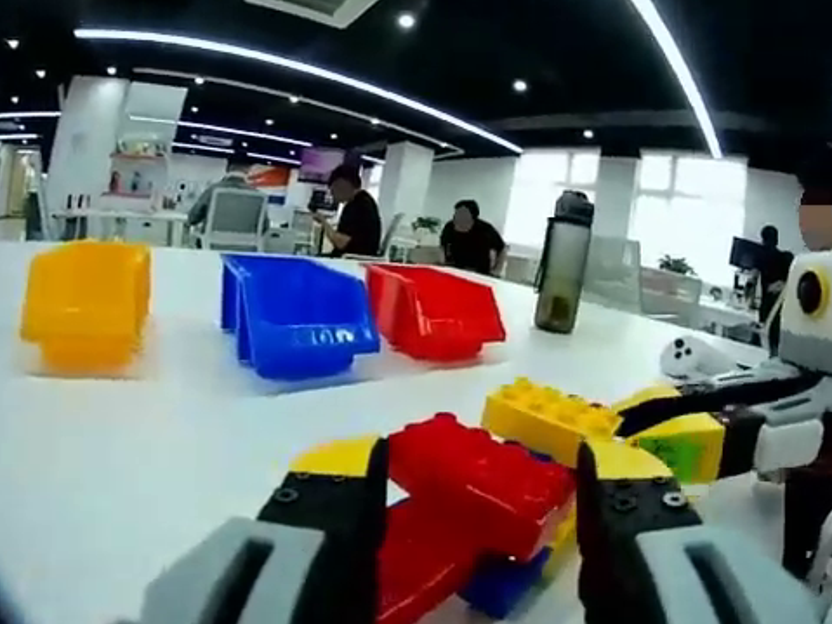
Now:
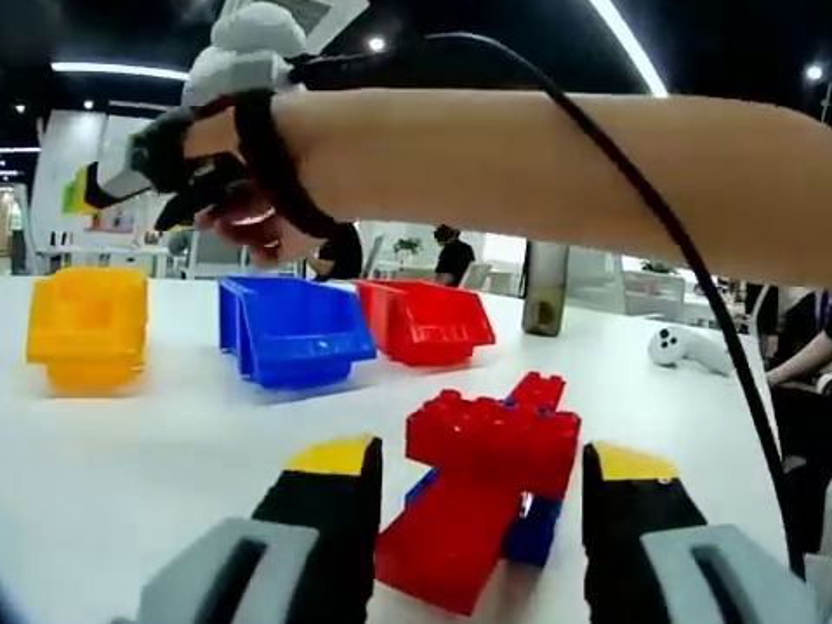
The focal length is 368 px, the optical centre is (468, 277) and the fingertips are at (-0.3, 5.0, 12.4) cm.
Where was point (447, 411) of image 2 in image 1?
[433, 438]
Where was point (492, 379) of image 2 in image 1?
[498, 380]
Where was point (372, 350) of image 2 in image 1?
[376, 342]
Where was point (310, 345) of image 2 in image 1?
[310, 334]
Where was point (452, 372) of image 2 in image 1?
[458, 370]
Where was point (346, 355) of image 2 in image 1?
[348, 346]
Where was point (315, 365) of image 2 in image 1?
[315, 356]
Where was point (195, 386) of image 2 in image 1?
[193, 370]
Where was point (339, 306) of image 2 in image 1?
[344, 293]
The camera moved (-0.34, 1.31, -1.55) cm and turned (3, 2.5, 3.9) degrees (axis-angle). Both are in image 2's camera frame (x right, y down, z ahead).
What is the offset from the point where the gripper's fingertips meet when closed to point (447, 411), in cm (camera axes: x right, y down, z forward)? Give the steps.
In image 1: (433, 438)
Lens distortion: too large to triangulate
Estimated depth ≈ 13.4 cm
Right of the camera ≈ -0.8 cm
Down from the camera ≈ 5.1 cm
Offset = (right, down, depth) − fingertips = (-0.8, 5.1, 13.4) − (-0.3, 5.0, 12.4) = (-0.5, 0.1, 1.0) cm
Would closing now pinch that exact spot? maybe
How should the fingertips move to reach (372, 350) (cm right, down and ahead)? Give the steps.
In image 1: (376, 342)
Lens distortion: small
With the camera's turn undone = (376, 342) rotated by (-3, -2.5, -3.9) degrees = (363, 370)
Parallax in y = 370 − 350 = 20 px
Pixels from centre = 370 − 277 = 93 px
Depth = (focal length × move down − pixels from centre × move ahead) ÷ parallax = (368 × 1.31 − 93 × (-1.55)) ÷ 20 = (482.08 − (-144.15)) ÷ 20 = 626.23 ÷ 20 = 31.3 cm
Right of the camera ≈ -8.5 cm
Down from the camera ≈ 6.4 cm
Offset = (right, down, depth) − fingertips = (-8.5, 6.4, 31.3) − (-0.3, 5.0, 12.4) = (-8.2, 1.4, 18.9) cm
Would closing now pinch that exact spot? no
